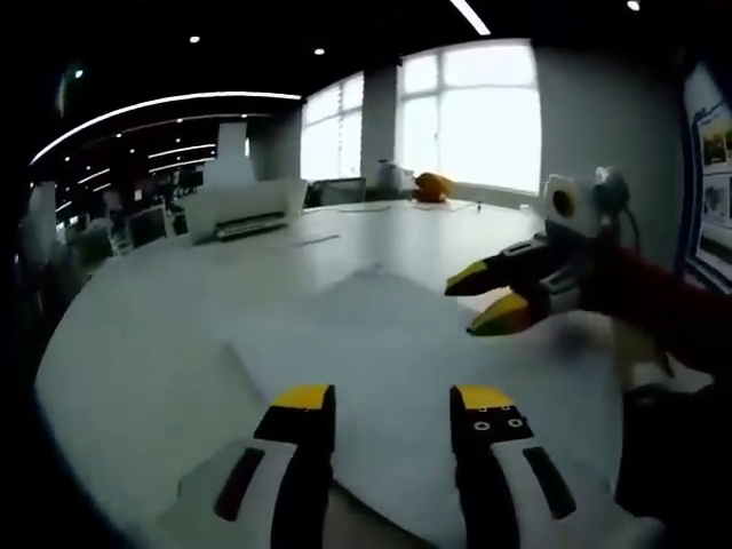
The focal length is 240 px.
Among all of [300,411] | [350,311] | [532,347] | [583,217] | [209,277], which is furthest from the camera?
[209,277]

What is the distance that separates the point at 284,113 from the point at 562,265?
5723mm

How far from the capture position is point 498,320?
158 mm

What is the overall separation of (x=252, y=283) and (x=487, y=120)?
2519 millimetres

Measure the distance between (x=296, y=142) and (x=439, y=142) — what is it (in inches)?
121.49

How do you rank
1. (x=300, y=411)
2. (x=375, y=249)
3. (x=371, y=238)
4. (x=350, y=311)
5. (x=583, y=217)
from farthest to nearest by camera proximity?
(x=371, y=238), (x=375, y=249), (x=350, y=311), (x=583, y=217), (x=300, y=411)

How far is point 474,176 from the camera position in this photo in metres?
2.198

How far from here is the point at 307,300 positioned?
0.880 feet

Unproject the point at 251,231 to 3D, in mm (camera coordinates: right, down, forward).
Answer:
(-409, -131, 637)

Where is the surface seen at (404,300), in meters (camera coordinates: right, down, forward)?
(0.020, 0.029, 0.276)

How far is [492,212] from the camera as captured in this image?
1256mm

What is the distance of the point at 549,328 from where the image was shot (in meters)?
0.213

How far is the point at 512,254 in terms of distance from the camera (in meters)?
0.204

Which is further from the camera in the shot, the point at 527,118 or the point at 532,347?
the point at 527,118

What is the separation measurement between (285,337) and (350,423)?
0.109 meters

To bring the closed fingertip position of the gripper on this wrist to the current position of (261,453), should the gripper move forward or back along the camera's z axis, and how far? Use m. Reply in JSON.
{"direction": "back", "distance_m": 0.073}

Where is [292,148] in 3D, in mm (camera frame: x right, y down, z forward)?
(-1900, -2548, 4103)

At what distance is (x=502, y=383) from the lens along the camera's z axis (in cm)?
15.2

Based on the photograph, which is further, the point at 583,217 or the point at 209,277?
the point at 209,277

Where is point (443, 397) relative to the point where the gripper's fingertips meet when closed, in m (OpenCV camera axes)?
(0.041, 0.032, 0.021)

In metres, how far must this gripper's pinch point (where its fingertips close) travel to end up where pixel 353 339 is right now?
0.085

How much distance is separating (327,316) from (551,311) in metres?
0.204

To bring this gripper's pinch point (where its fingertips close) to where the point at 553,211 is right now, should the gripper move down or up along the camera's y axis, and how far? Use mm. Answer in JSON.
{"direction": "up", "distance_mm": 111}

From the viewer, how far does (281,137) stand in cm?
426.7

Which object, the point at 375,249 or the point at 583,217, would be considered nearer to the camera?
the point at 583,217

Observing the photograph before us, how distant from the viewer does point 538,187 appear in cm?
179.2

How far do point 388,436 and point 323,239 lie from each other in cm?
47.5
